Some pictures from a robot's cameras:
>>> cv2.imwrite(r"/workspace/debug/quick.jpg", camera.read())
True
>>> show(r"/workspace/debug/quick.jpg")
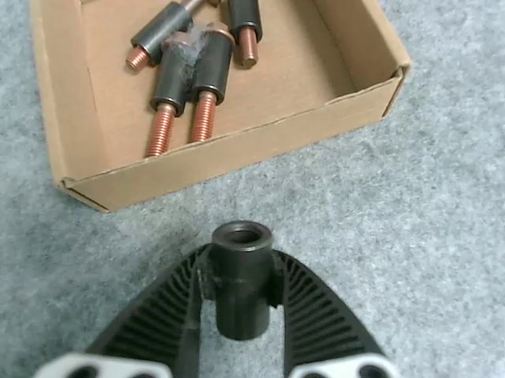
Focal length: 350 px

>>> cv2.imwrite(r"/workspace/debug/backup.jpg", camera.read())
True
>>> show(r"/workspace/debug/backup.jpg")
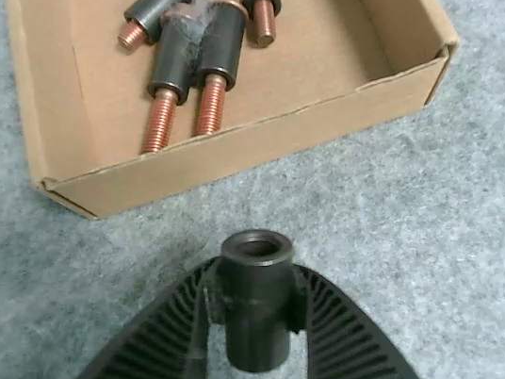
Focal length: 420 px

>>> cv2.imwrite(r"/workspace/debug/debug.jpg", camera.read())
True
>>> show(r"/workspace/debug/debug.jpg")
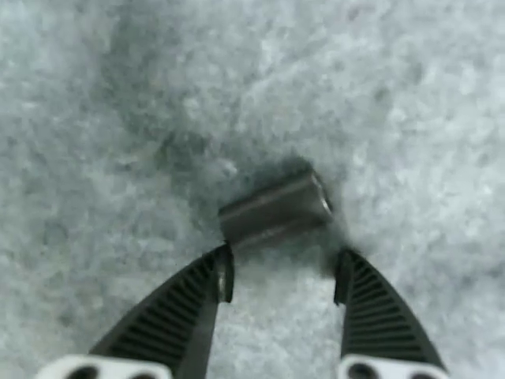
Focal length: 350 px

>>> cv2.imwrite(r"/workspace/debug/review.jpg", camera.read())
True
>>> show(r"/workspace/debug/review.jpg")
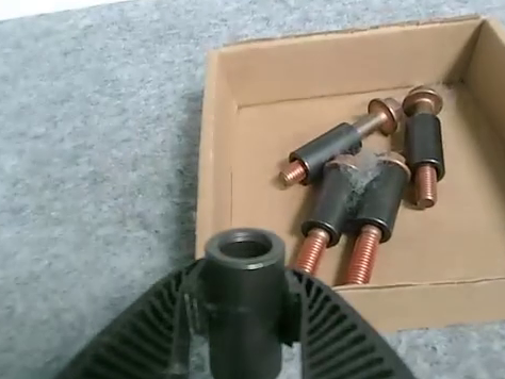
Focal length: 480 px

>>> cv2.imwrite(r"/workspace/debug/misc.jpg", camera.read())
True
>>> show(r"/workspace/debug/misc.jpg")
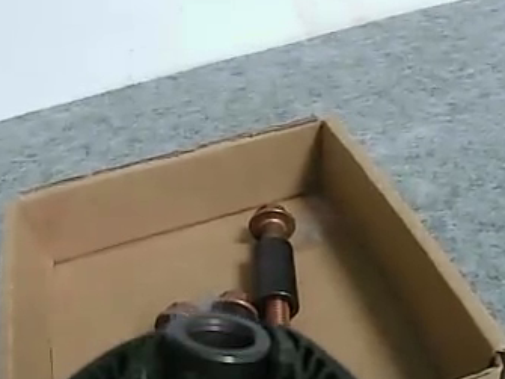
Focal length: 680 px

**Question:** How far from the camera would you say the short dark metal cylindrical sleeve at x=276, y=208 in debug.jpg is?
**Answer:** Its depth is about 10.7 cm.

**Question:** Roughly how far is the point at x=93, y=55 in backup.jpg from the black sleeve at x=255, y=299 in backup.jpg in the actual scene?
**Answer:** Around 15.7 cm.

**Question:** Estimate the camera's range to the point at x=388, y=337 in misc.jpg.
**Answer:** Roughly 25.4 cm.

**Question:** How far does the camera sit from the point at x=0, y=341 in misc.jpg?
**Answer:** Depth: 22.2 cm.

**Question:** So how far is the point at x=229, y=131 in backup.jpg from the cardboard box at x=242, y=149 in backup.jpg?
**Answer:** That's roughly 1.5 cm.

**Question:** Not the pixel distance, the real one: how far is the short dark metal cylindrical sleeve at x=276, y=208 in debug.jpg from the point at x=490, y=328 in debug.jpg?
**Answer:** About 7.7 cm apart.

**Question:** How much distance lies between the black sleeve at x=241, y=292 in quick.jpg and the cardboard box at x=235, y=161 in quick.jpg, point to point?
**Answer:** It's about 7.3 cm.

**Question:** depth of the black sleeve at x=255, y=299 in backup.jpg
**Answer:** Looks like 11.3 cm.

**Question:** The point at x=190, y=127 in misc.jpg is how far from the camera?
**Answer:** Estimated at 40.3 cm.

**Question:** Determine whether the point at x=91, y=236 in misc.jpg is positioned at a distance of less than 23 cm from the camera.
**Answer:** No

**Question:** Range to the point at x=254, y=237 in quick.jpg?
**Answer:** 12.2 cm or so.

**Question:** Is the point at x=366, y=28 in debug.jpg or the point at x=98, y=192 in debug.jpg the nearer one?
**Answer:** Should be the point at x=366, y=28 in debug.jpg.

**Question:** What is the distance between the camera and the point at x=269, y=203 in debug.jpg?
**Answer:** It's 10.8 cm away.

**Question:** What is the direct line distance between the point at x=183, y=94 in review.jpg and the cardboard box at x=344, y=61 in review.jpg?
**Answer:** Looks like 10.2 cm.

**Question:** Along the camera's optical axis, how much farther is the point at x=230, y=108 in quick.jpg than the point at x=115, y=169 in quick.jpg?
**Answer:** Around 5.0 cm, I think.

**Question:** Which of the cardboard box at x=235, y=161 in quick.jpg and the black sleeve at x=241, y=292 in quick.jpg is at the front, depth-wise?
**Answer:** The black sleeve is nearer the lens.

